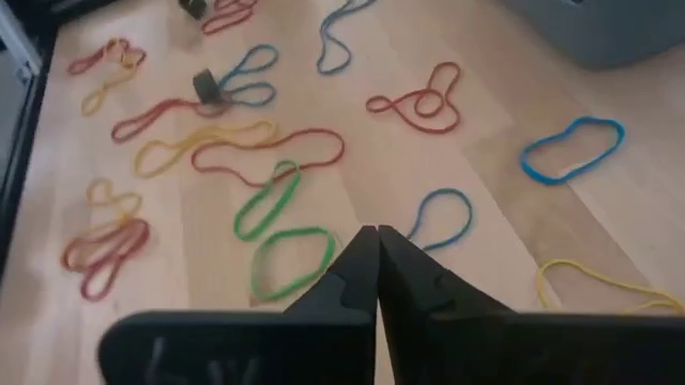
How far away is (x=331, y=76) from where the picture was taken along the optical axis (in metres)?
0.34

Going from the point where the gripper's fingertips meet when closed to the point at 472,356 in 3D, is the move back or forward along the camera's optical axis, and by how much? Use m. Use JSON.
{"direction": "back", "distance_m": 0.063}

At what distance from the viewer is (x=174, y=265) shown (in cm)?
27.2

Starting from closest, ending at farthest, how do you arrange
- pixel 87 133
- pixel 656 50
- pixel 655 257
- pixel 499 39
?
1. pixel 655 257
2. pixel 656 50
3. pixel 499 39
4. pixel 87 133

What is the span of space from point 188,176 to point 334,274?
0.924 feet

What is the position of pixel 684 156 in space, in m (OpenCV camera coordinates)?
(0.218, -0.022, 0.219)

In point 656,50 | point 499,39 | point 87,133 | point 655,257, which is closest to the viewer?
point 655,257

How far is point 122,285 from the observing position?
0.906 ft

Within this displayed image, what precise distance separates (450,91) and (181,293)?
267mm

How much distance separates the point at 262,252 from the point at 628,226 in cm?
23.9

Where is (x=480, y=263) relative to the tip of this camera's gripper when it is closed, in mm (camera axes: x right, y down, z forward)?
(76, 27, 108)

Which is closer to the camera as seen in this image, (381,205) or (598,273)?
(598,273)

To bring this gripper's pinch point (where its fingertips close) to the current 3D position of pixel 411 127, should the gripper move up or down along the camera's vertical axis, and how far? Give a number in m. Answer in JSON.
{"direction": "up", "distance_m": 0.070}

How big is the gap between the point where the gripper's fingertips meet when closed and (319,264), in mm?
141

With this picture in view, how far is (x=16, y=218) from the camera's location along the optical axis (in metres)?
0.35

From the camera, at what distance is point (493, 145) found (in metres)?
0.26

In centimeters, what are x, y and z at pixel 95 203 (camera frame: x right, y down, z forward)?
(-23.6, 1.2, 33.0)

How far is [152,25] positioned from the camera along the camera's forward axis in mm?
470

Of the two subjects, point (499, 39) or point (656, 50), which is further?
point (499, 39)

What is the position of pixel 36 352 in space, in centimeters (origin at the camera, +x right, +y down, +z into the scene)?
(-23.5, 12.4, 26.5)

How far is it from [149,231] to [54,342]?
105mm

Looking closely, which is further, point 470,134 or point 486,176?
point 470,134

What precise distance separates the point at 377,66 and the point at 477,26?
0.10m

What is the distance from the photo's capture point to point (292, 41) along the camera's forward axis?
0.38 metres

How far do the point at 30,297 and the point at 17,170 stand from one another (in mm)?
176

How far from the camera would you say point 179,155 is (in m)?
0.33

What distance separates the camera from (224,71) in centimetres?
38.0
